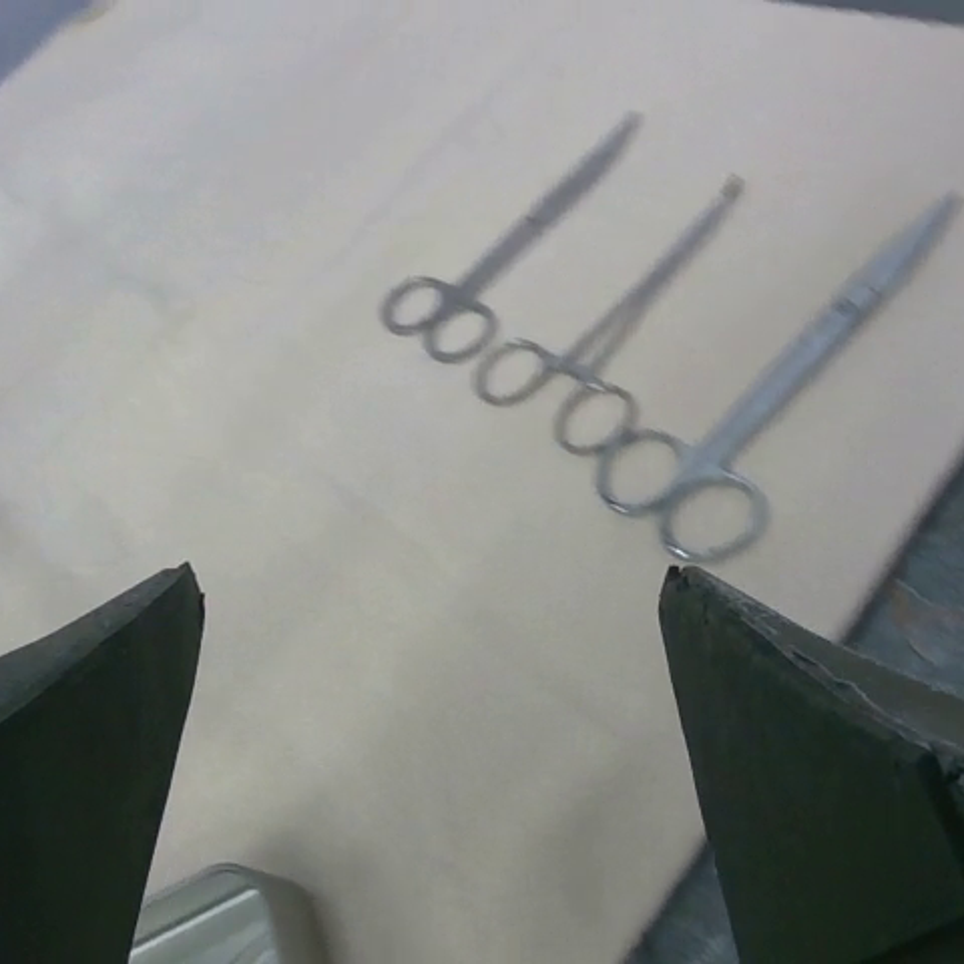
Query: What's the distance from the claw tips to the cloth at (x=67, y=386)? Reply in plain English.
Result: The cloth at (x=67, y=386) sits 11.7 in from the gripper's fingertips.
